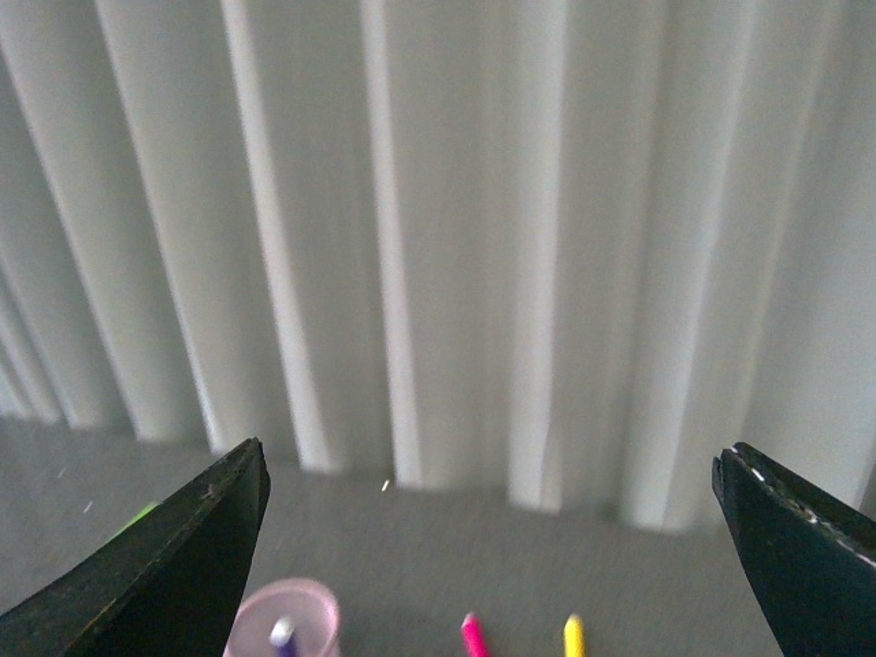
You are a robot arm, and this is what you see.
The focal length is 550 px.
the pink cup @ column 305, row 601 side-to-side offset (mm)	left by 119
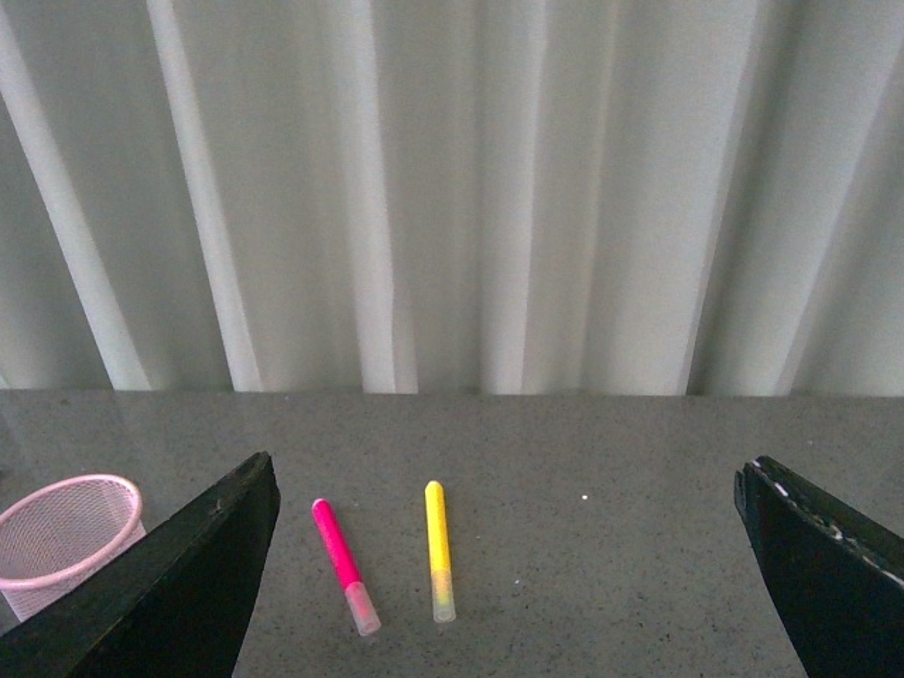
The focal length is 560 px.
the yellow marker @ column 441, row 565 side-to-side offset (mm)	left by 17
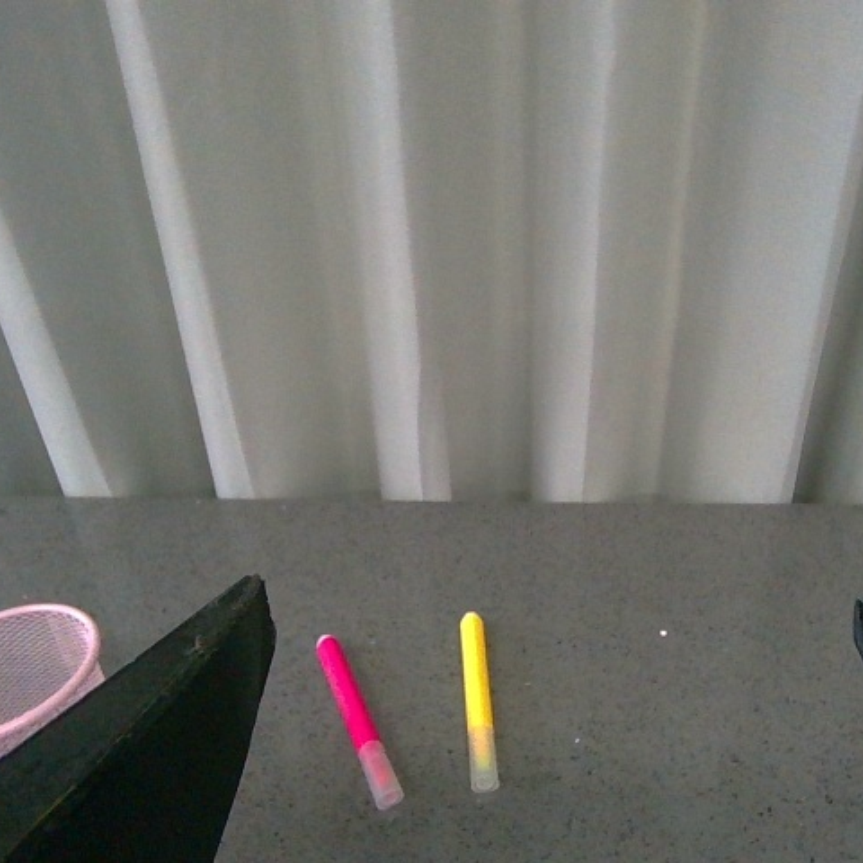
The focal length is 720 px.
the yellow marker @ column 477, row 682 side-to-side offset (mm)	left by 20
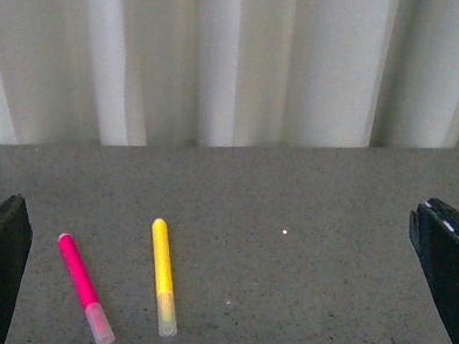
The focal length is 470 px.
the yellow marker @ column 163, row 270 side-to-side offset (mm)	left by 19
